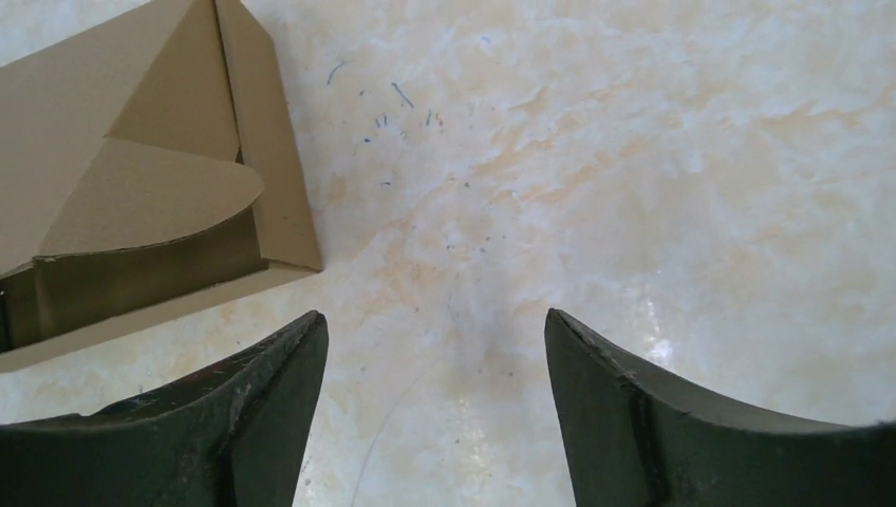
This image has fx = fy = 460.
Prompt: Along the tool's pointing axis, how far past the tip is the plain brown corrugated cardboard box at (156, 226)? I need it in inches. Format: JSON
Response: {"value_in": 0.6}

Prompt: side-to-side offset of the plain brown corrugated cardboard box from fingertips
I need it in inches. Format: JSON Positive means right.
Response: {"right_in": -3.3}

